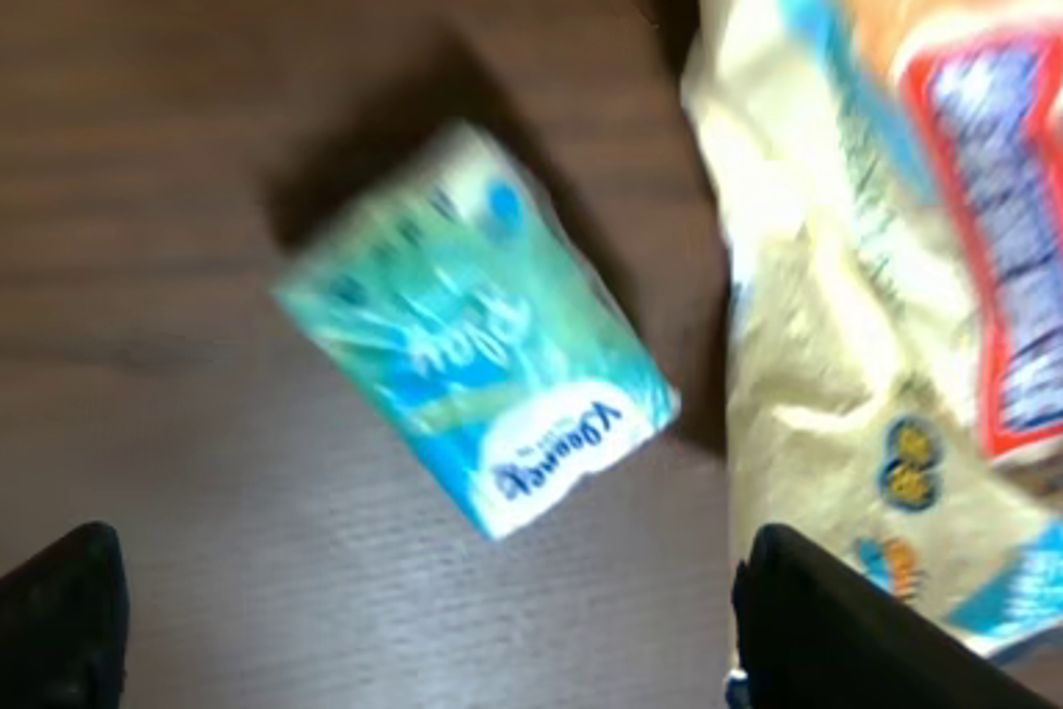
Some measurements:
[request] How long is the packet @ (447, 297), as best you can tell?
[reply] 71 mm
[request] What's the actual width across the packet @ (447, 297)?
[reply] 49 mm
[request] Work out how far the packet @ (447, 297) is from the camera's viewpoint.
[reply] 169 mm
